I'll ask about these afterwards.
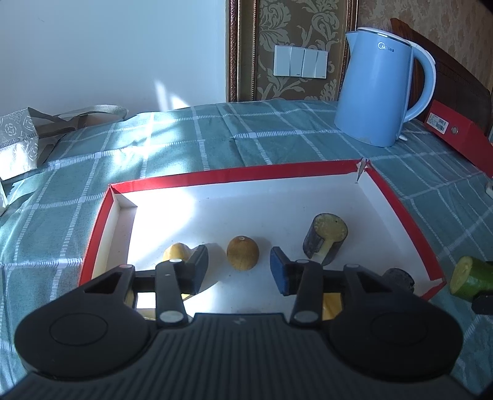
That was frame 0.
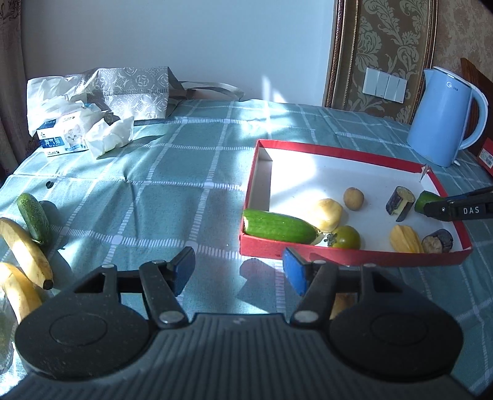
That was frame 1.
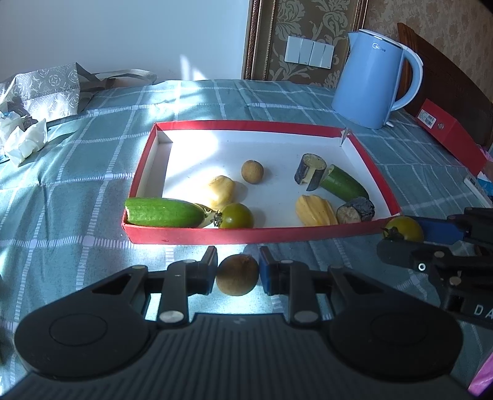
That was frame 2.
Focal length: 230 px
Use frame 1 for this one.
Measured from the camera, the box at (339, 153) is 331 millimeters away.
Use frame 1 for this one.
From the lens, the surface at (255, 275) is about 207 millimeters away.
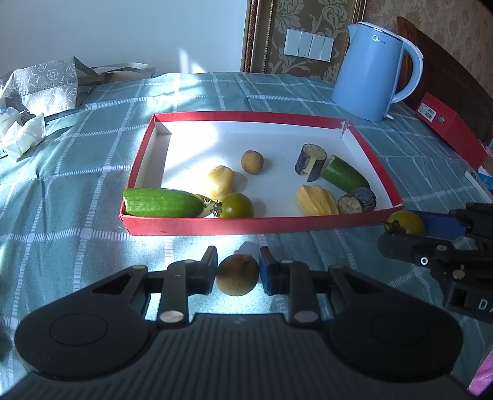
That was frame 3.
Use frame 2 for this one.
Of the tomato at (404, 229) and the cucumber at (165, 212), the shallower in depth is the tomato.
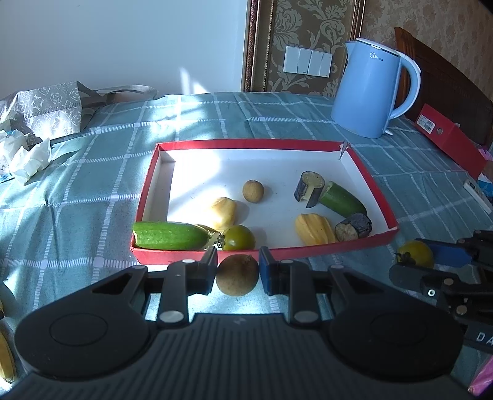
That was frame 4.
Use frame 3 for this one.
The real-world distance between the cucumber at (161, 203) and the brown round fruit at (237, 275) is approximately 105 millimeters.
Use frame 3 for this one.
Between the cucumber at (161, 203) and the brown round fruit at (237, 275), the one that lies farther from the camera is the cucumber.
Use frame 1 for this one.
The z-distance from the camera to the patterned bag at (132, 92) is 437 millimeters.
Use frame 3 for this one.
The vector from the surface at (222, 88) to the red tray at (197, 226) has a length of 383 millimeters.
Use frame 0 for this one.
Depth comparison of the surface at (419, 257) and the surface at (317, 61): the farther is the surface at (317, 61).
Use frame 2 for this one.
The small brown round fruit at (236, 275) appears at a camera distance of 135 millimeters.
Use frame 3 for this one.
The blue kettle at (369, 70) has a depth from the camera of 402 millimeters.
